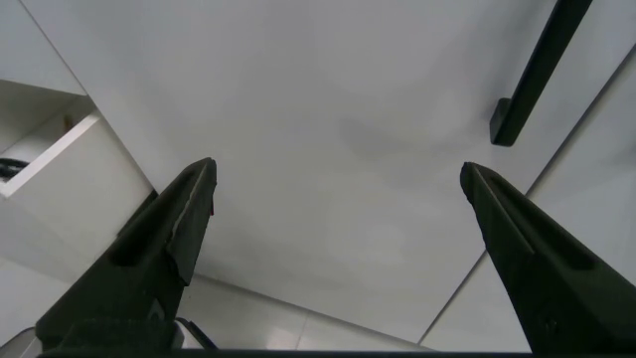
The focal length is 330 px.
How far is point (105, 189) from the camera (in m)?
0.400
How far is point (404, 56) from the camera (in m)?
0.199
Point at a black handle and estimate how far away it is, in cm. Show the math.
Pixel: (538, 69)
Endpoints: (526, 63), (550, 76)
Span in pixels = √((550 - 526)² + (76 - 63)²) = 27 px
Physical span ≈ 1.3 cm
Distance from the camera = focal length × physical span / span in pixels = 330 × 1.3 / 27 = 15.9 cm
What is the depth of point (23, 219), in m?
0.327
